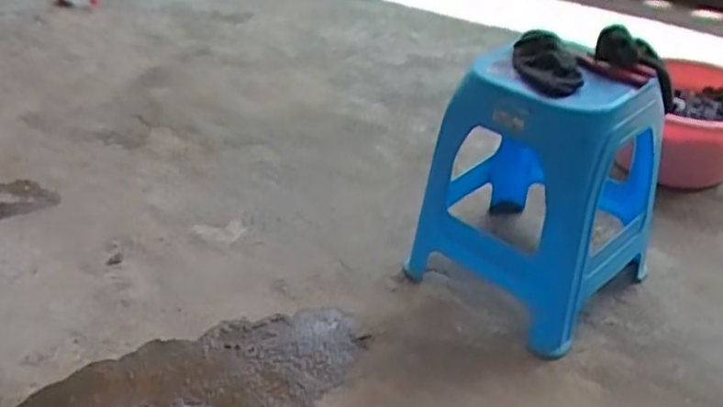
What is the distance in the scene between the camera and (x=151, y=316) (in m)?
1.239

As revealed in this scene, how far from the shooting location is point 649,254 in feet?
4.452

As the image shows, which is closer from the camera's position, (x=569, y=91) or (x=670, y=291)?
(x=569, y=91)

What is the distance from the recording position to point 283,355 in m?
1.161

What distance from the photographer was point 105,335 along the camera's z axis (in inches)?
47.44

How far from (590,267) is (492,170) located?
33.9 cm

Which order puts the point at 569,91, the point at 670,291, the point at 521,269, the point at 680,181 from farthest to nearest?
the point at 680,181 > the point at 670,291 > the point at 521,269 > the point at 569,91

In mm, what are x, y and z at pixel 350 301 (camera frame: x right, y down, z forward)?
(-20, 186, 1295)

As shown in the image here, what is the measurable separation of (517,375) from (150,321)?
651 mm

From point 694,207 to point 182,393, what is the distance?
1160mm

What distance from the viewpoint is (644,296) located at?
1.274m

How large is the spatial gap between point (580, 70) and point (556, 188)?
0.664 feet

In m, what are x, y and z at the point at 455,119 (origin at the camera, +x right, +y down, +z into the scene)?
(0.151, -0.135, 1.095)

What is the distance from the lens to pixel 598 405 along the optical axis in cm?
106.7

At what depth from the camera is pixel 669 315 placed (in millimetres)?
1227

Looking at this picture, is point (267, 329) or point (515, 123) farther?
point (267, 329)

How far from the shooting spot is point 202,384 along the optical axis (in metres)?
1.107

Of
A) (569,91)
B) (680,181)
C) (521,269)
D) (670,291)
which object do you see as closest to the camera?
(569,91)

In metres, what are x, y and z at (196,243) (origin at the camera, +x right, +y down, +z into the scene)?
(-0.331, 0.080, 1.368)

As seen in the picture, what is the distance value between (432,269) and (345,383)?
30.6cm

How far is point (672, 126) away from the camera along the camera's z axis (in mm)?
1288

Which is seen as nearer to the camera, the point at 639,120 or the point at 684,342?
the point at 639,120

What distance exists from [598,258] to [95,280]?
935 mm
